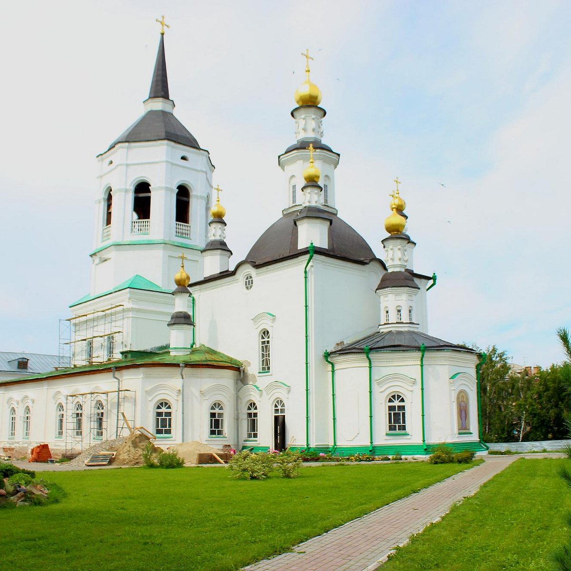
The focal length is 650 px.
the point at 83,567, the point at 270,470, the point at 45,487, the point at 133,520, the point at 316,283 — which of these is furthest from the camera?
the point at 316,283

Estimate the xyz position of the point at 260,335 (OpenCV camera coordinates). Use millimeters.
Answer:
(-974, 1902, 25000)

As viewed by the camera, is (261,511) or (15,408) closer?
(261,511)

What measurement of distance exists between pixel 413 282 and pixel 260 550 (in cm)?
1816

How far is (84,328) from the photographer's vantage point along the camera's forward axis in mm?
33094

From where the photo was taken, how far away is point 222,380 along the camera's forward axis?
80.9 ft

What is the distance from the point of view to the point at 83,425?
1046 inches

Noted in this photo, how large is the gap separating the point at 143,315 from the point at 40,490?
20.1 metres

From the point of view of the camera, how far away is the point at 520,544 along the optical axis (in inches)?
278

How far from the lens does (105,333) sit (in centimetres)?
3181

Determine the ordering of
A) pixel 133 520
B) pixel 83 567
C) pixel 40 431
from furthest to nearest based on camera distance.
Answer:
pixel 40 431
pixel 133 520
pixel 83 567

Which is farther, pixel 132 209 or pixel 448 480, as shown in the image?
pixel 132 209

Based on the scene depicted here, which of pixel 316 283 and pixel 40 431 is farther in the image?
pixel 40 431

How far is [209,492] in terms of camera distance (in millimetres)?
11906

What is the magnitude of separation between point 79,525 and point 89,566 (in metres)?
2.24

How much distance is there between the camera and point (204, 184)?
1350 inches

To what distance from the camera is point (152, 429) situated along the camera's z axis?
23594 mm

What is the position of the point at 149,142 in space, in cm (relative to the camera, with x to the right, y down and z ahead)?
(-689, -728, 3316)

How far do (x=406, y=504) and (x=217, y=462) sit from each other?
1236 cm

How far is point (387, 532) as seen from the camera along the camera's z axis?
7.76 metres

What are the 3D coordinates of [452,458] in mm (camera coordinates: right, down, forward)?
(4686, 4846, 18312)

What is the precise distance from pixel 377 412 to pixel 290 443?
3387 millimetres

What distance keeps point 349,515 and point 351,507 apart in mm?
747
